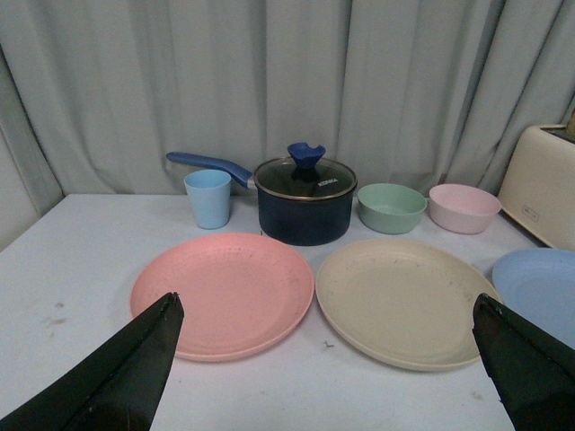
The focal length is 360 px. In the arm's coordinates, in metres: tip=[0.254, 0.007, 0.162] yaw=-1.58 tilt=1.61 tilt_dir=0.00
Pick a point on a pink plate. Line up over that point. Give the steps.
Pink plate: pixel (222, 292)
Spot straight below the gripper: below the image
Offset right in the image ~ -0.088 m
Offset up in the image ~ 0.297 m
Image right, in the arm's axes = (cos(yaw), sin(yaw)) = (cos(-1.58), sin(-1.58)) = (-0.009, -1.000)
Image up, in the arm's axes = (-sin(yaw), cos(yaw)) = (1.000, -0.009)
Move = offset right * image right + offset up * image up = -0.088 * (-0.009, -1.000) + 0.297 * (1.000, -0.009) = (0.298, 0.085) m
Goal = tip + move = (0.254, 0.007) + (0.298, 0.085) = (0.552, 0.092) m
Length of the move = sqrt(0.298**2 + 0.085**2) = 0.310 m
Already lined up (within 0.02 m)? 0.310 >= 0.02, so no
